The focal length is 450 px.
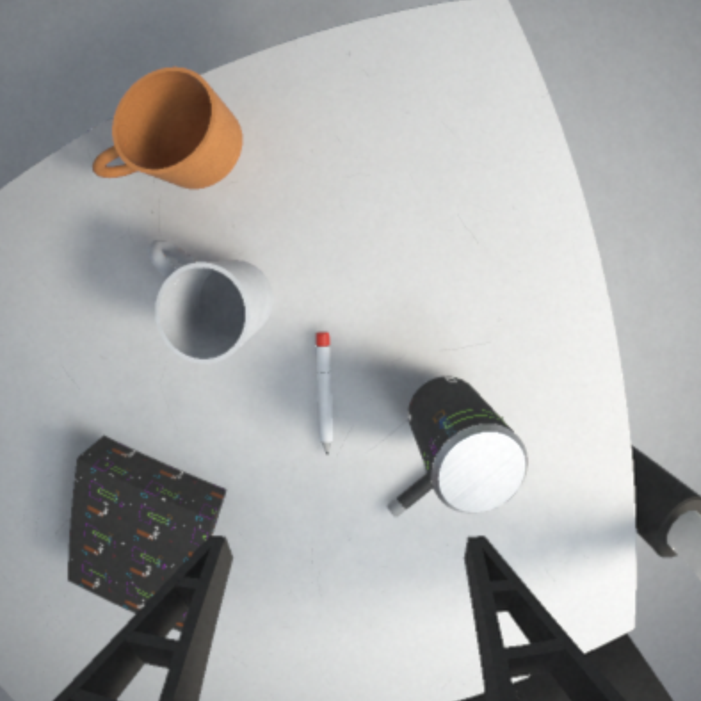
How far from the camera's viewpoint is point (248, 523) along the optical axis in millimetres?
414

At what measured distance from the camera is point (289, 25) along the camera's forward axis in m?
0.93

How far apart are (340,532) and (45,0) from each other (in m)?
1.63

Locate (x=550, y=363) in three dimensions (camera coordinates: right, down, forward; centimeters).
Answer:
(18.2, 1.2, 38.4)

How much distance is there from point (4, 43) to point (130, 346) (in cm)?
141.0

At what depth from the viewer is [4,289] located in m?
0.36

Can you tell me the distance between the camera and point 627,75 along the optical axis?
3.121 ft

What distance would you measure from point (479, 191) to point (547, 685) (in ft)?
2.24

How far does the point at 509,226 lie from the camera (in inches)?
14.08

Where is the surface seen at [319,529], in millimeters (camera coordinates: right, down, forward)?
(-31, 174, 416)

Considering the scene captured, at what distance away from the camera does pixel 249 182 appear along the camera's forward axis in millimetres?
348

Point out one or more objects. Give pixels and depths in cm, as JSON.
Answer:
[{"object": "mug", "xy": [209, 303], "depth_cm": 36.4}, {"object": "marker", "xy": [324, 388], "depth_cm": 37.3}, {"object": "can", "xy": [465, 447], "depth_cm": 26.8}, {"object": "box", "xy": [134, 523], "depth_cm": 35.3}]

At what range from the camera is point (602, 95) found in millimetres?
968

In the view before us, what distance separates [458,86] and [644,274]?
1.05 meters

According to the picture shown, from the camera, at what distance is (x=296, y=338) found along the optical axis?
0.38 m
